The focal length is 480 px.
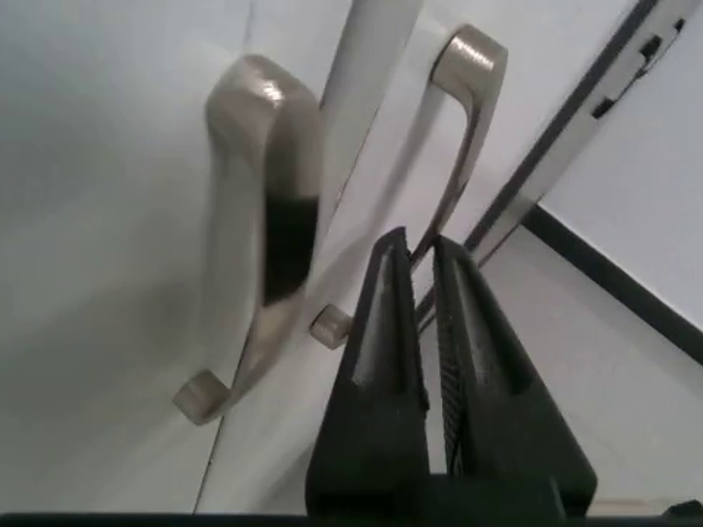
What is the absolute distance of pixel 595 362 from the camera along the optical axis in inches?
35.30

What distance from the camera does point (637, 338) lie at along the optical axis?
2.929ft

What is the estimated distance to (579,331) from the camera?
35.84 inches

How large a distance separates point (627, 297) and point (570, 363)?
0.17 m

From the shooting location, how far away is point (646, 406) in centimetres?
87.2

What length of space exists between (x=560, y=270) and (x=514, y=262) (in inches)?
3.59

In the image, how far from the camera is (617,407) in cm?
87.5

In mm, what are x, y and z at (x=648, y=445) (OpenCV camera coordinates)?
(562, 346, 856)

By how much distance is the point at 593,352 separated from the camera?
0.90 meters

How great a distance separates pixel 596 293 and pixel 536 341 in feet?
0.51

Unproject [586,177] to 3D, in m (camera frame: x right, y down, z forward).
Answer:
(0.428, -0.157, 0.841)

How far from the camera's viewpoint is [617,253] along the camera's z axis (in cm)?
87.4

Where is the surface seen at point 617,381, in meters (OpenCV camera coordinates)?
(0.517, 0.229, 0.886)

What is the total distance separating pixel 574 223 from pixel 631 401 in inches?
14.29

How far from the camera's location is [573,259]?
2.996 ft

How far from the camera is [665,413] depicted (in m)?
0.87
